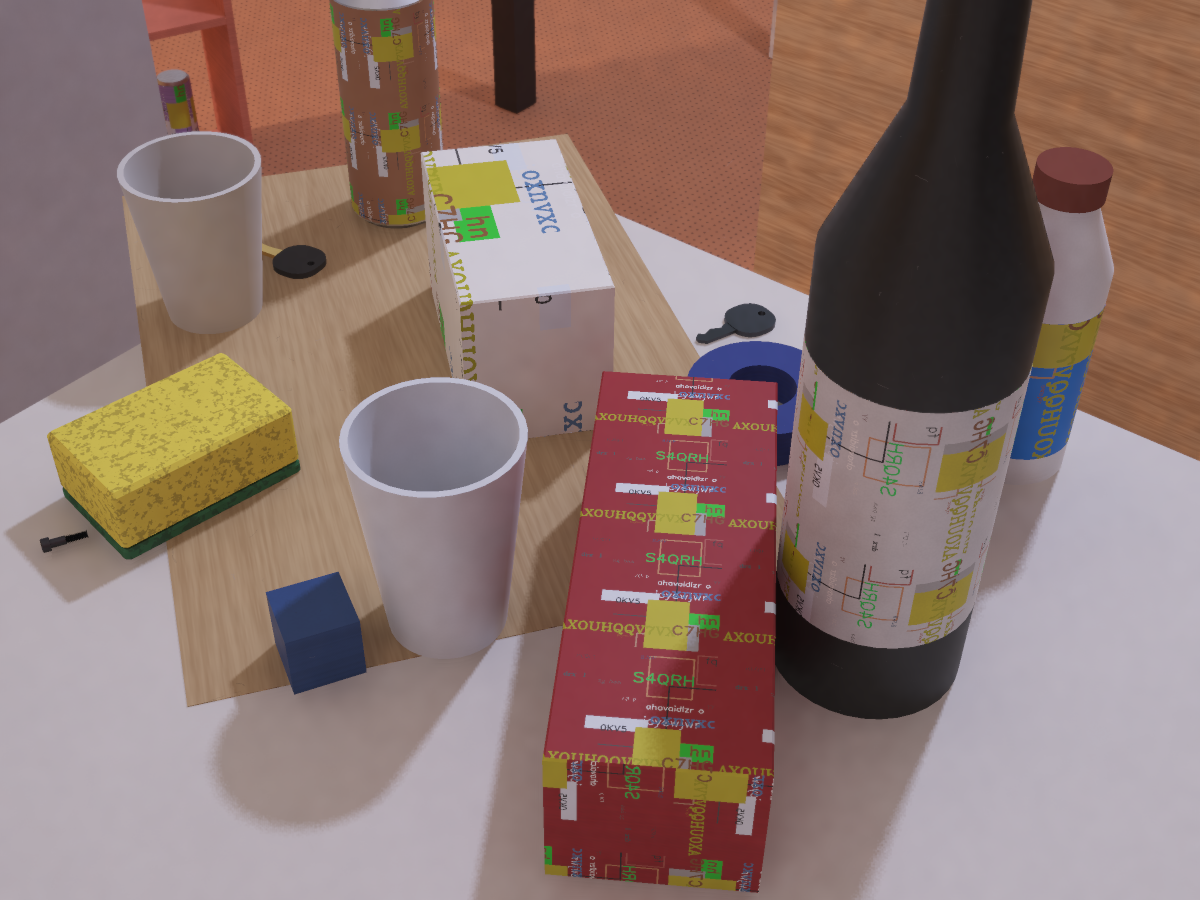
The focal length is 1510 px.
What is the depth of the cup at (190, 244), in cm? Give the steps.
Physical size ~ 9.9 cm
Opposite edges: (187, 132), (193, 332)
Size in pixels = sqrt((193 - 187)**2 + (332 - 132)**2) = 200 px
Depth = focal length * physical size / size in pixels = 1510 * 9.9 / 200 = 74.7 cm
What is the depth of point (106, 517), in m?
0.63
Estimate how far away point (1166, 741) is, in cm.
57.2
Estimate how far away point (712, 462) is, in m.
0.59
